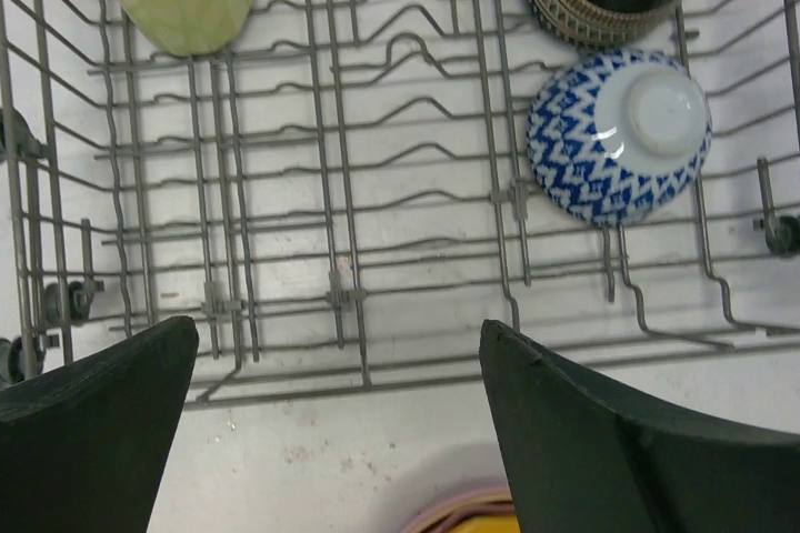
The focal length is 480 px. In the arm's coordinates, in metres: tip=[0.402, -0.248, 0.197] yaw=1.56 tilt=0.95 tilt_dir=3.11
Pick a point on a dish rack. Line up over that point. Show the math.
Dish rack: at (278, 189)
Spot straight below the gripper: (339, 313)
Offset right in the image ≈ -0.043 m
Offset up in the image ≈ 0.086 m
Image right, in the arm's axes = (cos(yaw), sin(yaw)) = (cos(1.56), sin(1.56)) = (0.011, 1.000)
Image up, in the arm's axes = (-sin(yaw), cos(yaw)) = (-1.000, 0.011)
Move = offset right × image right + offset up × image up = -0.043 × (0.011, 1.000) + 0.086 × (-1.000, 0.011) = (-0.086, -0.042) m
Goal = tip + move = (0.402, -0.248) + (-0.086, -0.042) = (0.316, -0.290) m
Length of the move = √((-0.086)² + (-0.042)²) = 0.096 m
Lined up before the move (within 0.02 m)? 0.096 ≥ 0.02, so no
